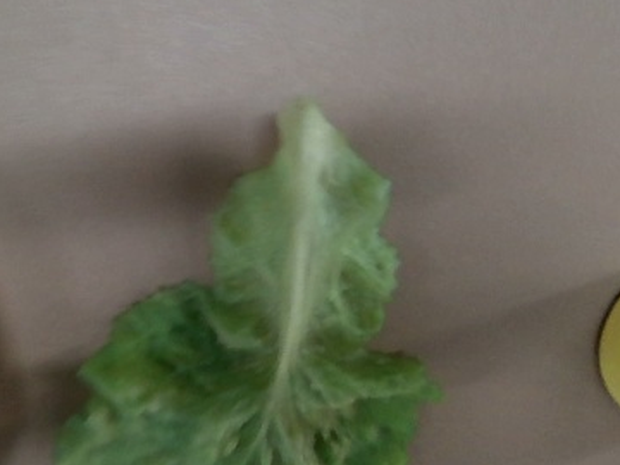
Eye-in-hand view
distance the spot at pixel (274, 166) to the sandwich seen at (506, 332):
not in frame
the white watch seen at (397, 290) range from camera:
not visible
ruffled green lettuce leaf in frame:
true
